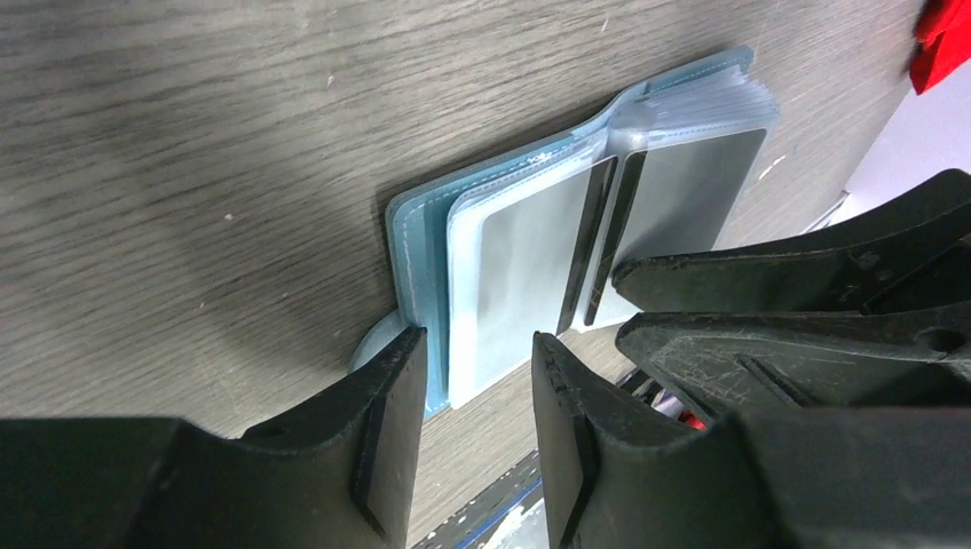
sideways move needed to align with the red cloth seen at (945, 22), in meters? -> 0.314 right
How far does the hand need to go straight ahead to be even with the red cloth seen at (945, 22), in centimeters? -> 26.4
